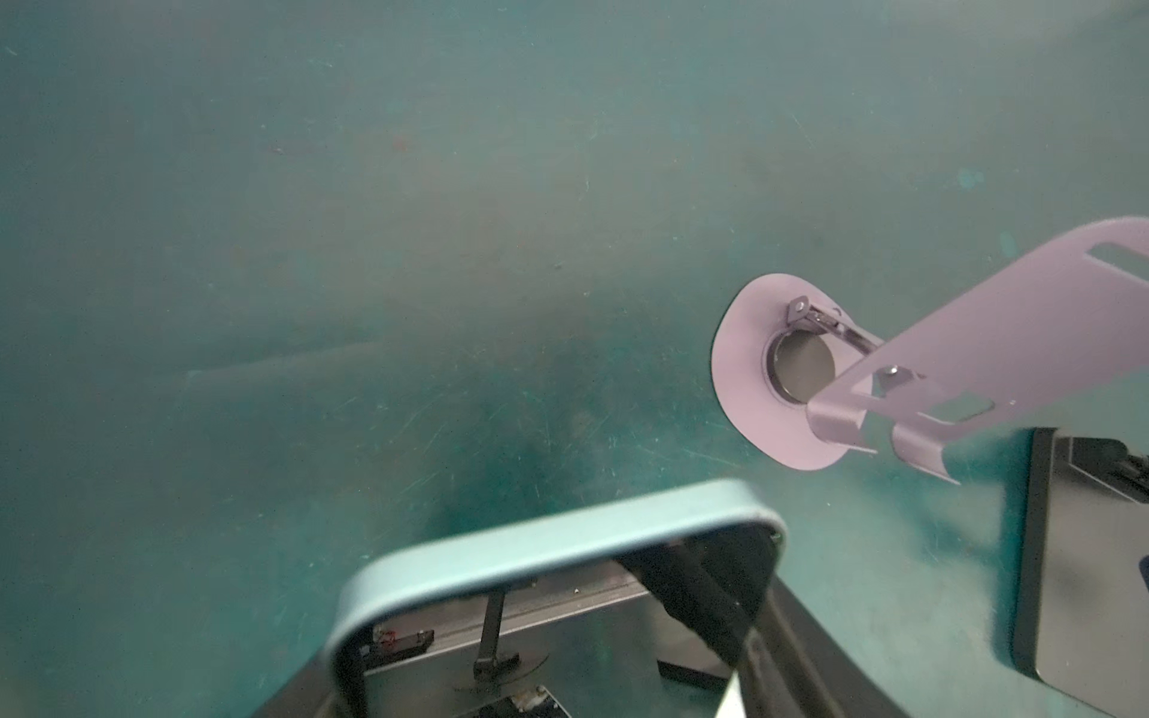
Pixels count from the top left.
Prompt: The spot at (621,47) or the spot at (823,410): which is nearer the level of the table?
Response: spot at (621,47)

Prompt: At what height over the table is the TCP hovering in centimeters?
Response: 6.7

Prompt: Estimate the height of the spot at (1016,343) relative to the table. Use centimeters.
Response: 8.9

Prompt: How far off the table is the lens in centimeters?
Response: 16.8

